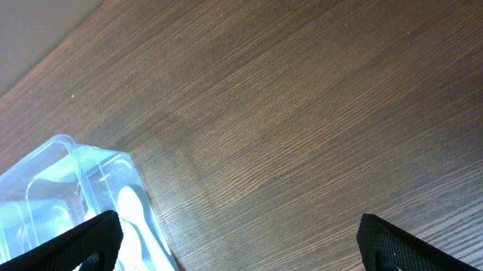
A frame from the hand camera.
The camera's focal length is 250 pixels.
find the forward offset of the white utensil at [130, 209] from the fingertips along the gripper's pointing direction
approx. 18.2 centimeters
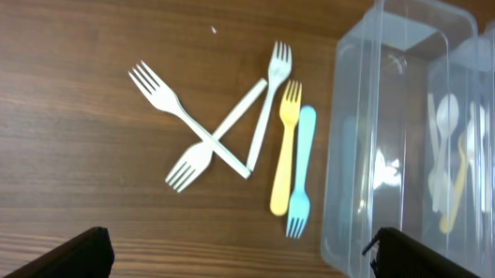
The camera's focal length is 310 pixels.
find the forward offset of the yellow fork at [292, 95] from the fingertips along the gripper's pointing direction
approx. 28.9 centimeters
